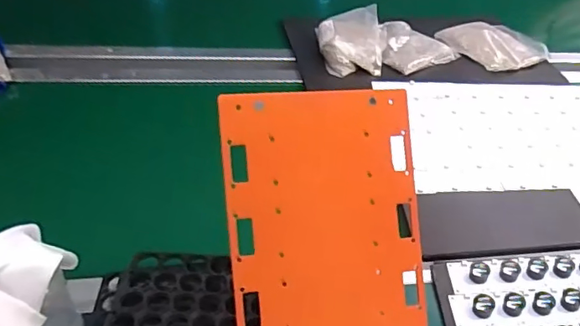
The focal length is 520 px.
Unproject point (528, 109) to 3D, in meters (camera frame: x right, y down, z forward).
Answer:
(0.383, -0.087, 0.775)

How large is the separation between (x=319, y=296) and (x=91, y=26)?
118.7 cm

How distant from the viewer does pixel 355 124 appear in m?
0.442

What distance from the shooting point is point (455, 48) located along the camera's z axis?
94.0 centimetres

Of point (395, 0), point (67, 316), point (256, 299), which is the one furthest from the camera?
point (395, 0)

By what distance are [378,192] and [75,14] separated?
116.9cm

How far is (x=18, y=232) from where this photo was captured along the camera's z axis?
46.6 cm

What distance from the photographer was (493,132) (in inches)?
28.69

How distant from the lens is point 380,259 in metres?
0.435

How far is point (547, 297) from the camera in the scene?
19.44 inches

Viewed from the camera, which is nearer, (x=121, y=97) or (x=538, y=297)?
(x=538, y=297)

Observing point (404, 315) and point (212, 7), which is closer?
point (404, 315)

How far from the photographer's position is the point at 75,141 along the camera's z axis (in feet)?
3.087

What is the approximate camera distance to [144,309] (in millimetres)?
499

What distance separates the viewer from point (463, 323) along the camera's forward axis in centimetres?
49.3

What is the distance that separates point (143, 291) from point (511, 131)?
538mm

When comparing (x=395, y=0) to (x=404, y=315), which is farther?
(x=395, y=0)

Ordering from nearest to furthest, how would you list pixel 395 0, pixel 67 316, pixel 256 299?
1. pixel 256 299
2. pixel 67 316
3. pixel 395 0

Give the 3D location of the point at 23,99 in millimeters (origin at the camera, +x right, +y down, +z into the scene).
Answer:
(-390, -94, 881)

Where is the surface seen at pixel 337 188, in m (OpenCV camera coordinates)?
(0.042, 0.022, 0.437)

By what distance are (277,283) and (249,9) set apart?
1.158 metres

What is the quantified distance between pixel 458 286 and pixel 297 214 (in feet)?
0.721

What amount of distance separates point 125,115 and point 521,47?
0.725 meters
